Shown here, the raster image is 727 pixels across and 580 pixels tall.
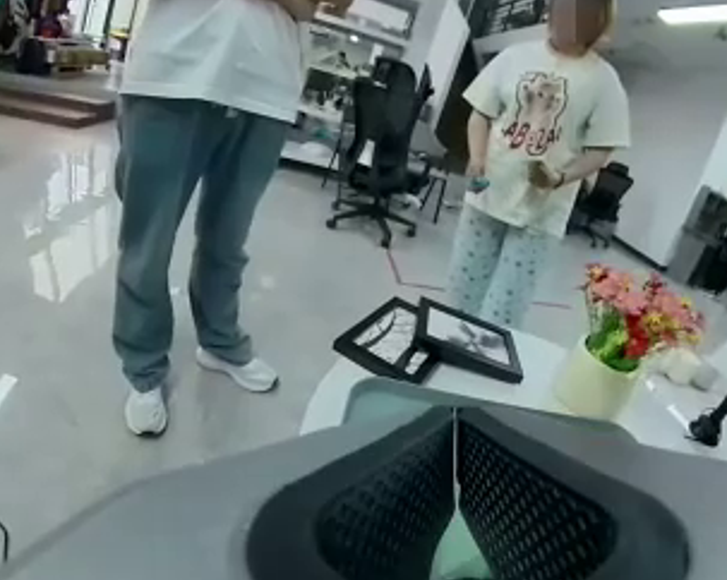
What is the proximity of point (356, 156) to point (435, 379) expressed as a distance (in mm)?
1977

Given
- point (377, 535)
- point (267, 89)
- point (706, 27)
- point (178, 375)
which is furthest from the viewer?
point (706, 27)

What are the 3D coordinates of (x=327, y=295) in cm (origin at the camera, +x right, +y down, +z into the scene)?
(-16.8, 2.9, 173.3)

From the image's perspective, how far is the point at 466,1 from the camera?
12.726ft

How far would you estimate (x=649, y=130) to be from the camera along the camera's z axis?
3.555 m

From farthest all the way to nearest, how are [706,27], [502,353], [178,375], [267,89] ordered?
[706,27], [178,375], [267,89], [502,353]

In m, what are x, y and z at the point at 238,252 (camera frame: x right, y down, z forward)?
(-0.321, -0.090, 0.940)

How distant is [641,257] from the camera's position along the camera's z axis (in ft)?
12.736

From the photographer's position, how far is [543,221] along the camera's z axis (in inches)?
39.63

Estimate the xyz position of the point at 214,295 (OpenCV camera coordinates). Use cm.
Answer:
(-40.6, 2.2, 100.5)

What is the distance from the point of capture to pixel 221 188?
30.96 inches

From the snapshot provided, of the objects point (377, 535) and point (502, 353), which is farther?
point (502, 353)

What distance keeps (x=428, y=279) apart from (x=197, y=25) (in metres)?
1.771

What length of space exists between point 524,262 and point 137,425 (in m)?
1.199

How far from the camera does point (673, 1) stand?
6.292 feet

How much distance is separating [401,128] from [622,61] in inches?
178.73

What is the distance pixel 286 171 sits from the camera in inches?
125.58

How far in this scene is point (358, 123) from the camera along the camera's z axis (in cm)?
210.9

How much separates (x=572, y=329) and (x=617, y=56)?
4600 mm

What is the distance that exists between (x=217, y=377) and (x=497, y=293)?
0.953 m

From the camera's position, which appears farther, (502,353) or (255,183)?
(255,183)

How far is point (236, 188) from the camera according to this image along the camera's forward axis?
78.9 centimetres

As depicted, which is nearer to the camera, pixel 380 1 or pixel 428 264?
pixel 428 264
